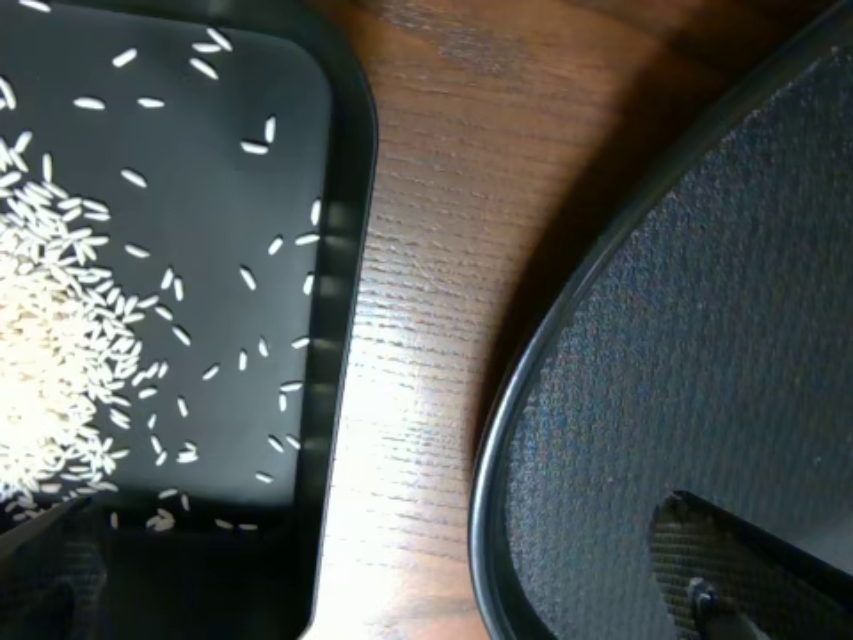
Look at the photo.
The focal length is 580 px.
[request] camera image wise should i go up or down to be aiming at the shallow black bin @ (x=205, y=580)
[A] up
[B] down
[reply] B
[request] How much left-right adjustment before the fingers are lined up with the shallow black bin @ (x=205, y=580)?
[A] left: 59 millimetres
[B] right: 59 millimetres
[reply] A
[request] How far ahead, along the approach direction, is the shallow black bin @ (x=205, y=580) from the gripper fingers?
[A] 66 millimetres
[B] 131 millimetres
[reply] A
